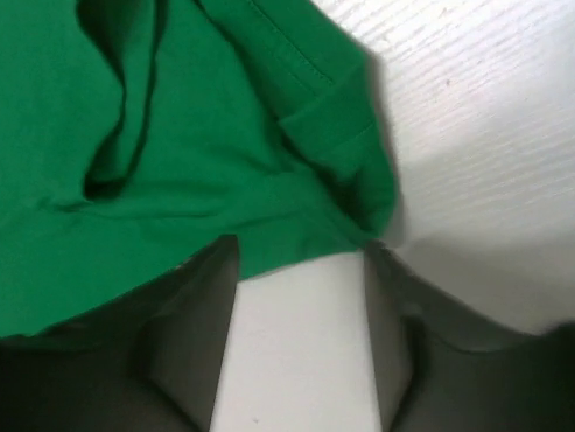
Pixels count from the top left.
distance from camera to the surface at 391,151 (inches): 6.5
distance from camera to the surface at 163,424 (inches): 3.3
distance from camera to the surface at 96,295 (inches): 12.1
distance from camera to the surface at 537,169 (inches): 5.5
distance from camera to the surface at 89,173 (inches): 9.4
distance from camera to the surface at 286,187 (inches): 6.9
